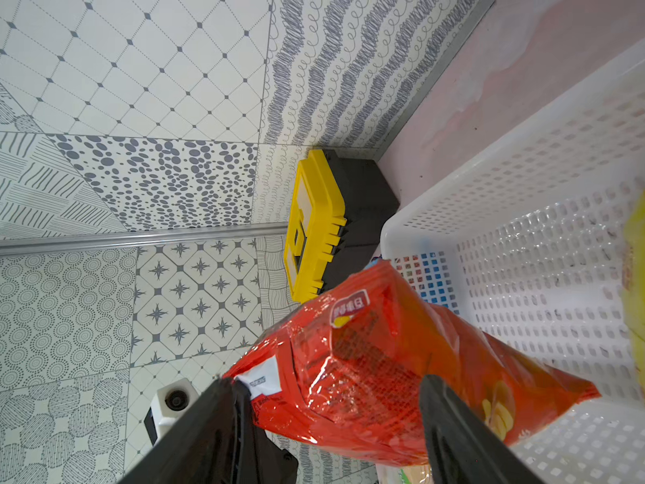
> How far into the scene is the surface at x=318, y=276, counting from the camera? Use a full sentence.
The range from the camera to the surface at x=318, y=276 is 61.7 centimeters.
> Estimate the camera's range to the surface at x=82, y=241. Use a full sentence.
The image puts the surface at x=82, y=241 at a depth of 74.4 centimeters.
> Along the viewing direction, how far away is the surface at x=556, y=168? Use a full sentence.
The surface at x=556, y=168 lies at roughly 23.8 centimeters from the camera.
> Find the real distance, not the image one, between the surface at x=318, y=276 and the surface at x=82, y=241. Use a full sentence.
The surface at x=318, y=276 and the surface at x=82, y=241 sit about 66.7 centimeters from each other.
